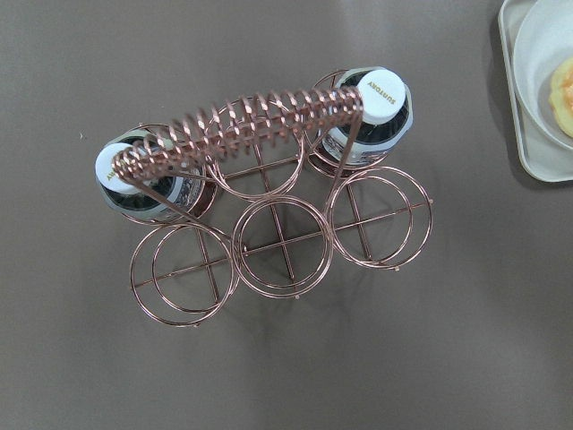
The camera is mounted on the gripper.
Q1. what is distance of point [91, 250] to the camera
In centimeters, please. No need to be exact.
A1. 46 centimeters.

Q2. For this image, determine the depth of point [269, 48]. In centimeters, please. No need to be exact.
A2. 47 centimeters.

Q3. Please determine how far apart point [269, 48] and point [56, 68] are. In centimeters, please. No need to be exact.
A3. 24 centimeters.

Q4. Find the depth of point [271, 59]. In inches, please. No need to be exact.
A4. 18 inches.

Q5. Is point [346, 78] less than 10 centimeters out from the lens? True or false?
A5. False.

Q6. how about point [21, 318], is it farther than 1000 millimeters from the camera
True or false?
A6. False.

